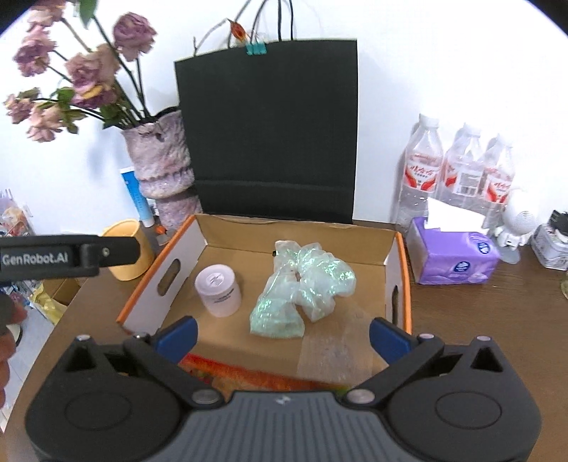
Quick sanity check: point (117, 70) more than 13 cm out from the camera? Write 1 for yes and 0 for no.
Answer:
1
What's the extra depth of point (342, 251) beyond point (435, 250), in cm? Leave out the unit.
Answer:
7.3
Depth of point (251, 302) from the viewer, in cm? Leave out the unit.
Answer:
37.2
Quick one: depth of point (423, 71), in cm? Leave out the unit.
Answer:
29.1
